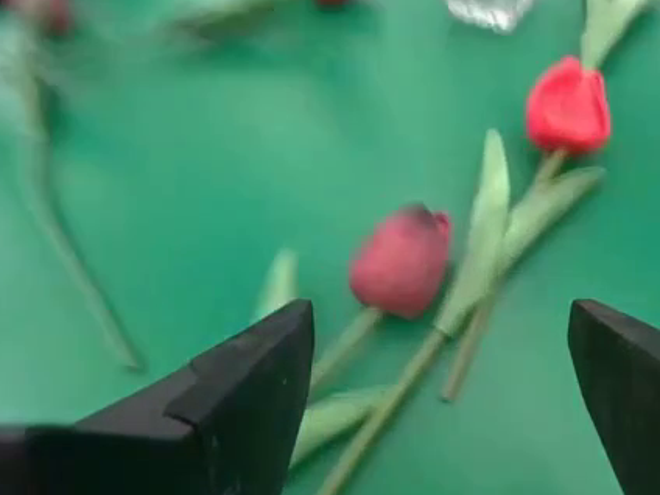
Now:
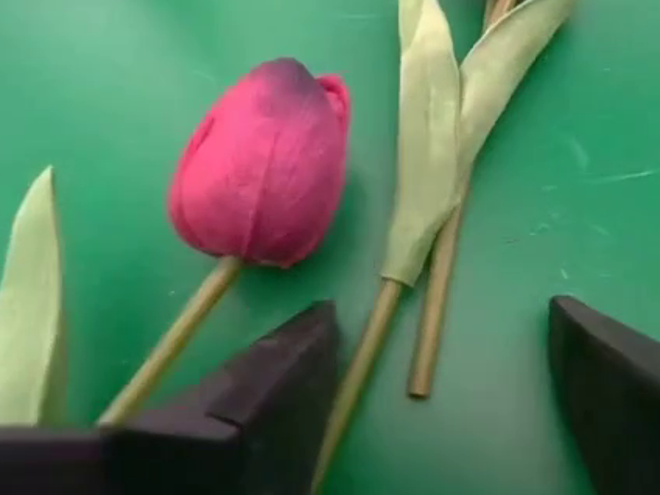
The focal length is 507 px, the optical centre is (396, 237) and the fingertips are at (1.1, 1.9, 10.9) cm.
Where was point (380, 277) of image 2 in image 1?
[436, 328]
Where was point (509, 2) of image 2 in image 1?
[551, 173]
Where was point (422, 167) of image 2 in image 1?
[471, 272]
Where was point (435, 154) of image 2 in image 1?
[480, 265]
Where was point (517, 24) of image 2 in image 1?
[552, 194]
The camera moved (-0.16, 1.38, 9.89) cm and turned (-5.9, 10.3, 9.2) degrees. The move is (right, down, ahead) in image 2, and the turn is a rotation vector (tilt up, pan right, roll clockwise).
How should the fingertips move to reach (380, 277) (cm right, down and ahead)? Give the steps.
Match in image 1: (436, 328)
Lens distortion: too large to triangulate
Estimated depth ≈ 10.9 cm
Right of the camera = (x − centre x) × depth ÷ focal length = (380 − 396) × 10.9 ÷ 507 = -0.3 cm
Down from the camera = (y − centre y) × depth ÷ focal length = (277 − 237) × 10.9 ÷ 507 = 0.9 cm
Offset = (right, down, depth) − fingertips = (-0.3, 0.9, 10.9) − (1.1, 1.9, 10.9) = (-1.4, -1.0, 0.0) cm
Between the fingers? yes
